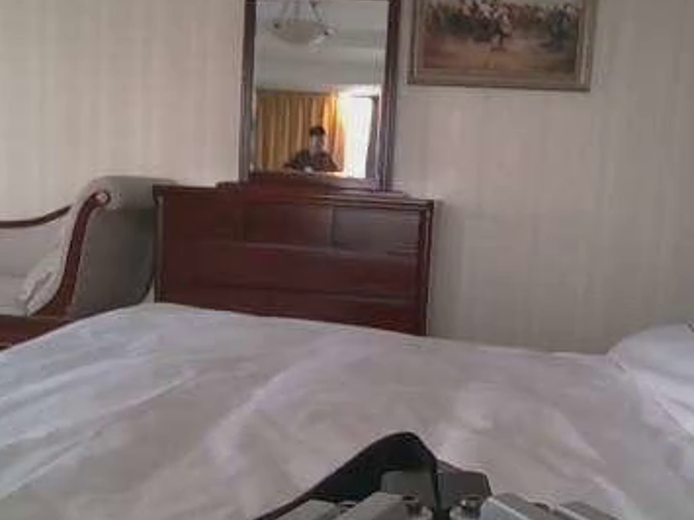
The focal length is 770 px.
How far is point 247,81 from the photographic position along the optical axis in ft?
11.600

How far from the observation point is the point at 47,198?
12.530 ft

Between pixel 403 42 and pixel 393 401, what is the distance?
8.767 feet

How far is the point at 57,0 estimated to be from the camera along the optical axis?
372.4 cm

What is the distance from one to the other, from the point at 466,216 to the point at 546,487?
9.134 feet

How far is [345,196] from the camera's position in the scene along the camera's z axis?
10.148 feet

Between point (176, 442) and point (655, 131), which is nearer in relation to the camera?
point (176, 442)

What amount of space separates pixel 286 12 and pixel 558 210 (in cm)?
149.5

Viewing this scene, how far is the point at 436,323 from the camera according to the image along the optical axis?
3.531 meters

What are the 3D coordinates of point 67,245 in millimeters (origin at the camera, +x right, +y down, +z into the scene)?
(-1072, -52, 3027)

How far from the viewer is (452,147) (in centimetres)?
345.8

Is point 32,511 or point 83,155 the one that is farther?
point 83,155

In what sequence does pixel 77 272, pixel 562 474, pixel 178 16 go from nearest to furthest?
pixel 562 474 < pixel 77 272 < pixel 178 16

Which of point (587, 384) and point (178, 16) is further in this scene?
point (178, 16)

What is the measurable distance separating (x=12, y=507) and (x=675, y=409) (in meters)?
0.859

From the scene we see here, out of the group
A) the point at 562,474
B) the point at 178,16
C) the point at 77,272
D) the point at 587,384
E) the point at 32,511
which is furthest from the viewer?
the point at 178,16

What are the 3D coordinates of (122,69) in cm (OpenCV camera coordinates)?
(-104.2, -88.5, 370.1)

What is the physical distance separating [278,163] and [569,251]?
1383mm

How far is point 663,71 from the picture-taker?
3273 millimetres

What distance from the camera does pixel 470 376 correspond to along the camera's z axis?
4.051ft

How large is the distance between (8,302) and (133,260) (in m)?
0.523

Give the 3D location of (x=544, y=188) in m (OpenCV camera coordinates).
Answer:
(0.886, -0.317, 3.401)

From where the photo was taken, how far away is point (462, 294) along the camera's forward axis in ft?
11.494
